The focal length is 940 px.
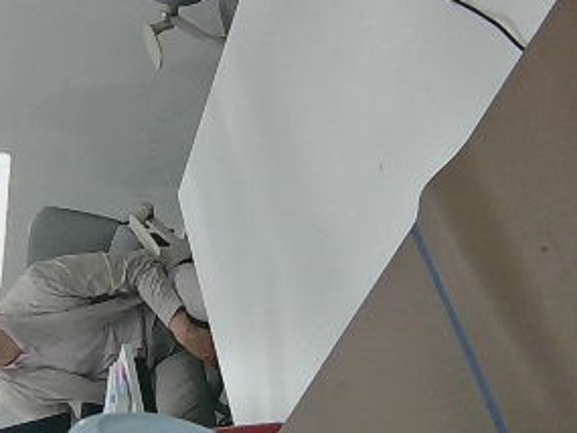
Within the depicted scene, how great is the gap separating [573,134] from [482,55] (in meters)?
0.283

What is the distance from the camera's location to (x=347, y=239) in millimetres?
1134

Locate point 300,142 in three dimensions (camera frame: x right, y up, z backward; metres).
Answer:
(0.015, 0.098, -1.253)

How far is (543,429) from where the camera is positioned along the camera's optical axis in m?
0.643

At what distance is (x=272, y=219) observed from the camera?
4.421 feet

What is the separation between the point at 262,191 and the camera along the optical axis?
1.378m

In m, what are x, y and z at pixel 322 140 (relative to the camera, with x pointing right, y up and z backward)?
(0.042, 0.095, -1.188)

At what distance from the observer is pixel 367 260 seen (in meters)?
1.087

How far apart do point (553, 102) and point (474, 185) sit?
3.96 inches

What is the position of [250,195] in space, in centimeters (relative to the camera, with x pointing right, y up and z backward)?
(-5.9, 3.2, -142.2)

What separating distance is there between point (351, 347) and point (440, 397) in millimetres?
155

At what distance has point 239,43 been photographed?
4.776ft

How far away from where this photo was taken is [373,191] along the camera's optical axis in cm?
106.9

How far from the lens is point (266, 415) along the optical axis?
137.4 centimetres

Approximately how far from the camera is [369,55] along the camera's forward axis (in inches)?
42.25
